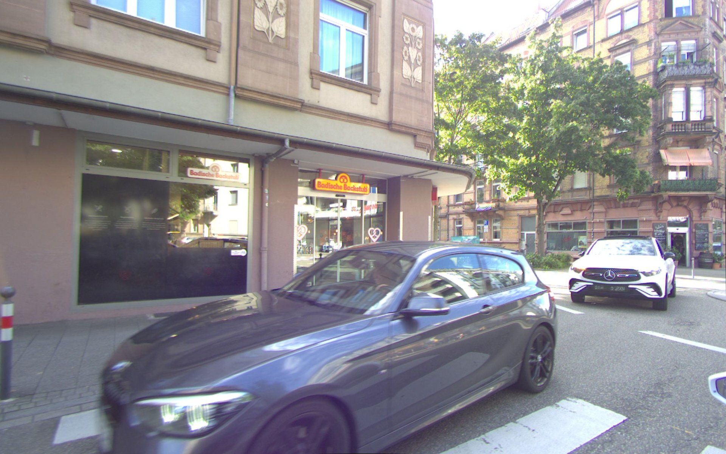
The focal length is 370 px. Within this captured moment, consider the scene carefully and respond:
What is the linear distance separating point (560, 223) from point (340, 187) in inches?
1136

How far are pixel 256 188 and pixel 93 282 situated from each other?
10.4 feet

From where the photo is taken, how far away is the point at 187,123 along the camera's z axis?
19.8 feet

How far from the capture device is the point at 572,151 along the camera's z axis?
77.2ft

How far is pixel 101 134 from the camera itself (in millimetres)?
6238

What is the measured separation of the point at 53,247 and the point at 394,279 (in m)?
5.59

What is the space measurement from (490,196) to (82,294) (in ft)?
104

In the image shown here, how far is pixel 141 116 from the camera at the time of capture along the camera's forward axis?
224 inches

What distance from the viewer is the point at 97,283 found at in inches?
243

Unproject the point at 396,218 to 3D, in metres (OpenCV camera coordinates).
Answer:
(0.81, -0.28, 9.80)

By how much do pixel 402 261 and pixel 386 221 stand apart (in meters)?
6.34

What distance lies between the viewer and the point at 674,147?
23.6 meters

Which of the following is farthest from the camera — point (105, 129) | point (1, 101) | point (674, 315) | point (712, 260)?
point (712, 260)

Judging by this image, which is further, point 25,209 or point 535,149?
point 535,149

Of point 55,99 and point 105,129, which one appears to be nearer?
point 55,99

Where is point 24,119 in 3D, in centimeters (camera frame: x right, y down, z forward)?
(-517, -160, 563)

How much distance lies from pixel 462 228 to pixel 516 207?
6.35 metres

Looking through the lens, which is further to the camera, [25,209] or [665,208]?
[665,208]

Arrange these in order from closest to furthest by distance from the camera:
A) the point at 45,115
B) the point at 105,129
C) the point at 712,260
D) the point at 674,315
the point at 45,115 < the point at 105,129 < the point at 674,315 < the point at 712,260

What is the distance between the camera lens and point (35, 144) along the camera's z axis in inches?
228

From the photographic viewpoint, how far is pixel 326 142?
7.30 m

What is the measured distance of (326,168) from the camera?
9287mm

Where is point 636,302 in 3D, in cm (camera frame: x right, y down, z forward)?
(629, 162, 865)
